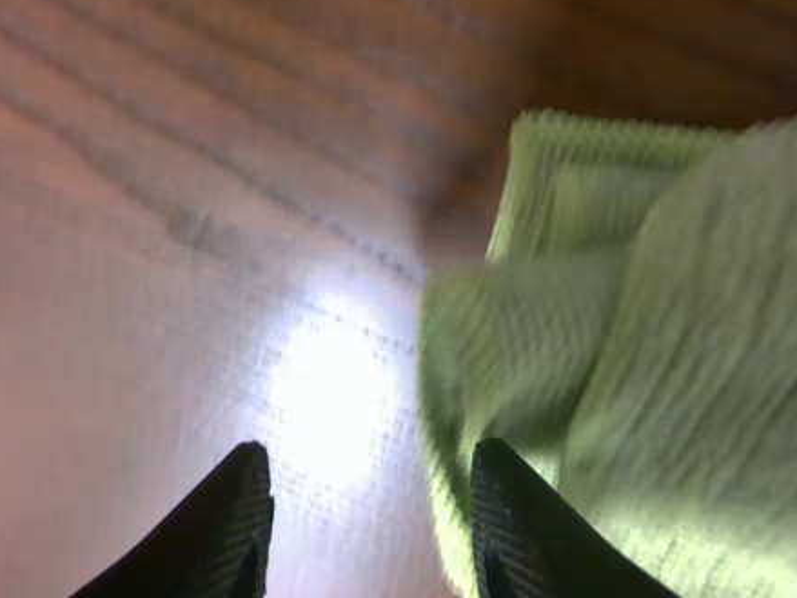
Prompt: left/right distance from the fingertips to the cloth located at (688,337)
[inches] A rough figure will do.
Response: right 2

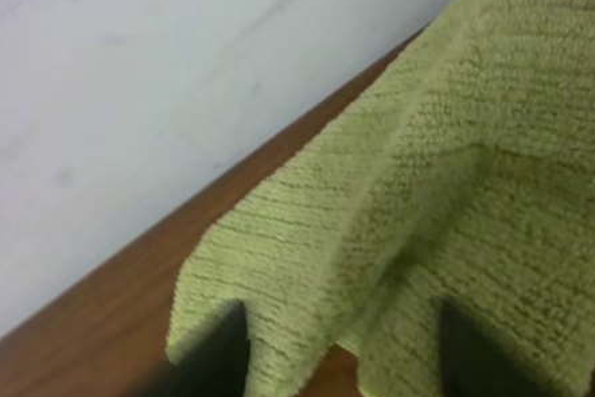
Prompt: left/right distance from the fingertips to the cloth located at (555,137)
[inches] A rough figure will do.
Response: right 2

